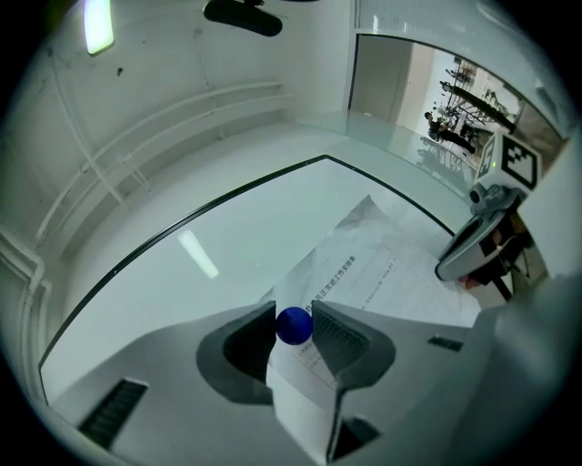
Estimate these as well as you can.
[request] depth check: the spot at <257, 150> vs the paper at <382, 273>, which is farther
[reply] the spot at <257, 150>
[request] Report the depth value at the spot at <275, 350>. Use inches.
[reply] around 4.2 inches
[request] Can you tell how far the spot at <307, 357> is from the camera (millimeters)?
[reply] around 103 millimeters
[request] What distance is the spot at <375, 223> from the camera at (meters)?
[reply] around 0.208 meters
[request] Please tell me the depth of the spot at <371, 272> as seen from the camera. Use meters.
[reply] around 0.154 meters
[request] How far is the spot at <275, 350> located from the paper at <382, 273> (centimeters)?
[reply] around 15.2 centimeters
